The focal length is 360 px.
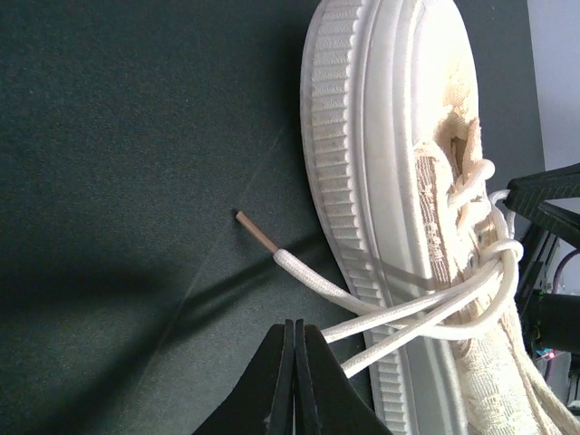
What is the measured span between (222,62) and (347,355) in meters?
0.134

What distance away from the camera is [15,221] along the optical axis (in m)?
0.078

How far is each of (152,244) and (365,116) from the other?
0.265ft

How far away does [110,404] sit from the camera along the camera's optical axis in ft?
0.298

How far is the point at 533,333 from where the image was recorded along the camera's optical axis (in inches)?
15.38

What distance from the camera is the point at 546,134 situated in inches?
23.09

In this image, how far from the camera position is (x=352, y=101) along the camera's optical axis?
124 mm

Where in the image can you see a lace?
(390, 318)

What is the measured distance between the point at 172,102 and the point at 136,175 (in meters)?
0.025

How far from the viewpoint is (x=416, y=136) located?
12.1 cm

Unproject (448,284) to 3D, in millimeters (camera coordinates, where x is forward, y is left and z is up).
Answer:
(131, -58, -24)

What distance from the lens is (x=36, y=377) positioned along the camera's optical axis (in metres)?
0.080

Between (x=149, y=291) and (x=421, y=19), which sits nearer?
(x=149, y=291)

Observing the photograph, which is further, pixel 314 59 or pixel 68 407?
pixel 314 59

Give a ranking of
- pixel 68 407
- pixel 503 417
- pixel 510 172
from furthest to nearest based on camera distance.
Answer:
pixel 510 172 → pixel 503 417 → pixel 68 407

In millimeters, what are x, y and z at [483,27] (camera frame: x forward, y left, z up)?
(351, -192, 192)

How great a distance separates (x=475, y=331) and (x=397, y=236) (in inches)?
1.80

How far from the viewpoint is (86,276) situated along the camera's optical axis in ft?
0.289
